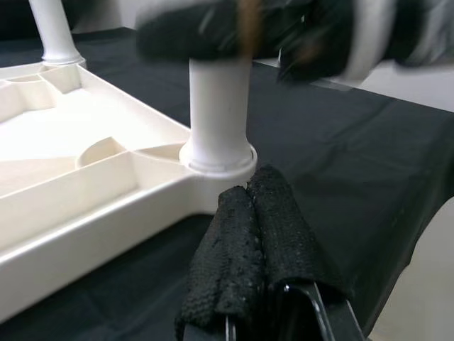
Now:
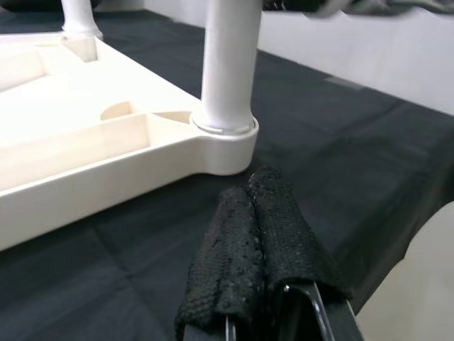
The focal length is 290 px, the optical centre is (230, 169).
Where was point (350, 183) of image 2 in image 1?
[350, 201]
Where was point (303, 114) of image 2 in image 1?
[293, 126]
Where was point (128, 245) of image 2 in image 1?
[124, 305]
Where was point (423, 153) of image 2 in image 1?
[420, 155]
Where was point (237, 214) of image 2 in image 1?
on the gripper
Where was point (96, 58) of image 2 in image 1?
[76, 89]
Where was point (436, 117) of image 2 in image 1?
[428, 113]
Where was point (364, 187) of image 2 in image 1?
[365, 204]
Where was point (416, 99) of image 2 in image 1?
[406, 96]
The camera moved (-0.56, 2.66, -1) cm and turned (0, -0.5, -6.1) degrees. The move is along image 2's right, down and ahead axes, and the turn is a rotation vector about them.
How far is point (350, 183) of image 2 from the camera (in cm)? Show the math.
In image 1: (350, 201)
Lens distortion: small
Corrected for the turn = (350, 201) rotated by (0, 0.5, 6.1) degrees = (349, 214)
Parallax in y = 214 - 183 = 31 px
Pixels from centre = 214 - 169 = 45 px
Depth = (focal length * move down - pixels from centre * move ahead) / parallax = (290 * 2.66 - 45 * (-1)) / 31 = (771.4 - (-45)) / 31 = 816.4 / 31 = 26.3 cm
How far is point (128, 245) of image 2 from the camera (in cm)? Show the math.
In image 1: (124, 305)
Lens distortion: small
Corrected for the turn = (124, 305) rotated by (0, 0.5, 6.1) degrees = (113, 293)
Parallax in y = 293 - 245 = 48 px
Pixels from centre = 293 - 169 = 124 px
Depth = (focal length * move down - pixels from centre * move ahead) / parallax = (290 * 2.66 - 124 * (-1)) / 48 = (771.4 - (-124)) / 48 = 895.4 / 48 = 18.7 cm
